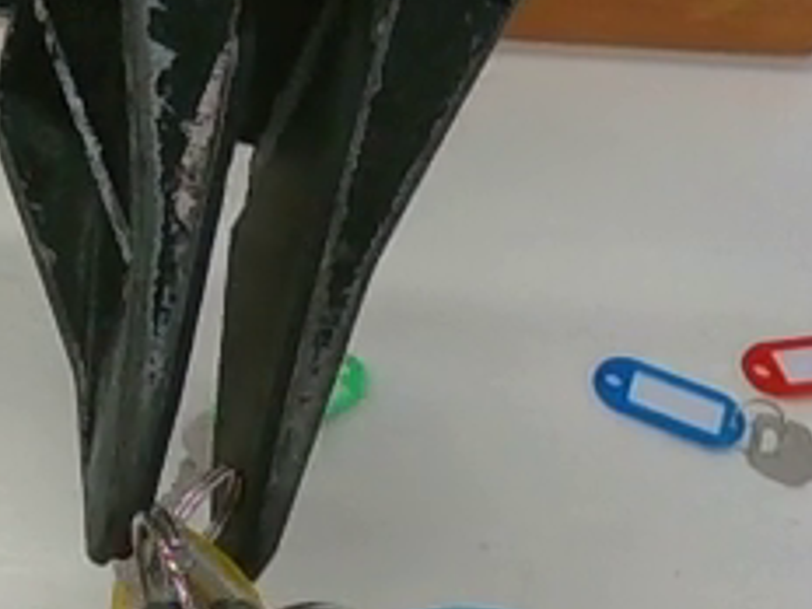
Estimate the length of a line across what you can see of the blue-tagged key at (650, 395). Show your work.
Actual size: about 5.0 cm
Endpoints: (591, 373), (745, 431)
Size in the image = sqrt((745 - 591)^2 + (431 - 373)^2) = 165 px
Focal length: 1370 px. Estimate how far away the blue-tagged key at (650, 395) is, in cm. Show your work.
Distance from the camera = focal length * actual size / size in the image = 1370 * 5.0 / 165 = 41.5 cm
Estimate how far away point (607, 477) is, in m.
0.408
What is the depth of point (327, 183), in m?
0.162
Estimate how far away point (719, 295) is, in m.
0.457
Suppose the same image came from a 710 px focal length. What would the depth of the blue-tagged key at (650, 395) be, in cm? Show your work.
Distance from the camera = focal length * actual size / size in the image = 710 * 5.0 / 165 = 21.5 cm
